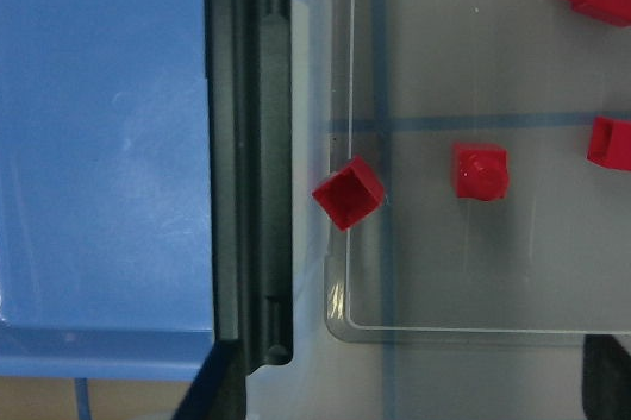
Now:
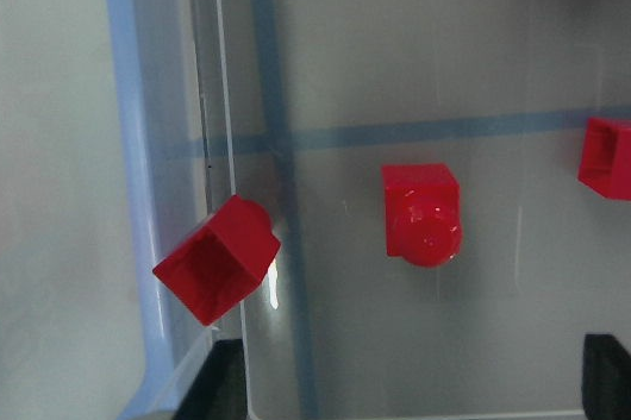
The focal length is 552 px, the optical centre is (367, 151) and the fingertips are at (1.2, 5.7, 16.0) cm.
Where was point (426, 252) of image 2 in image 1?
[487, 191]
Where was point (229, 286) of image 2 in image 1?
[355, 208]
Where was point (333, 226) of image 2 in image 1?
[415, 184]
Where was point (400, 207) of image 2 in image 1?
[468, 163]
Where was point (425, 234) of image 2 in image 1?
[486, 179]
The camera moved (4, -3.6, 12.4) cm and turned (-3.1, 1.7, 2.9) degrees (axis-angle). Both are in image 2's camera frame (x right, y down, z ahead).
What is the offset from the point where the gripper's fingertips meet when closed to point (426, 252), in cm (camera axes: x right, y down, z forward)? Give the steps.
Same point in image 1: (487, 191)
Lens distortion: small
With the camera's turn undone = (487, 191) rotated by (3.1, -1.7, -2.9) degrees = (471, 155)
Shift in y = 155 - 252 = -97 px
Pixels from centre = 155 - 151 = 4 px
Depth = (focal length × move down - pixels from centre × move ahead) / shift = (552 × (-3.6) - 4 × 12.4) / (-97) = (-1987.2 - 49.6) / (-97) = -2036.8 / (-97) = 21.0 cm
Right of the camera = (x - centre x) × depth / focal length = (426 - 367) × 21.0 / 552 = 2.2 cm
Down from the camera = (y - centre y) × depth / focal length = (252 - 151) × 21.0 / 552 = 3.8 cm
Offset = (right, down, depth) - fingertips = (2.2, 3.8, 21.0) - (1.2, 5.7, 16.0) = (1.0, -1.9, 5.0) cm
Would closing now pinch that exact spot? no
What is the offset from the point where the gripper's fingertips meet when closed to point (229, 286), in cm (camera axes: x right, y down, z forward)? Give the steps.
Same point in image 1: (355, 208)
Lens distortion: small
With the camera's turn undone = (355, 208) rotated by (3.1, -1.7, -2.9) degrees = (341, 179)
Shift in x = 341 - 229 = 112 px
Pixels from centre = 341 - 367 = -26 px
Depth = (focal length × move right - pixels from centre × move ahead) / shift = (552 × 4 - (-26) × 12.4) / 112 = (2208 - (-322.4)) / 112 = 2530.4 / 112 = 22.6 cm
Right of the camera = (x - centre x) × depth / focal length = (229 - 367) × 22.6 / 552 = -5.7 cm
Down from the camera = (y - centre y) × depth / focal length = (286 - 151) × 22.6 / 552 = 5.5 cm
Offset = (right, down, depth) - fingertips = (-5.7, 5.5, 22.6) - (1.2, 5.7, 16.0) = (-6.9, -0.2, 6.6) cm
Would closing now pinch that exact spot? no
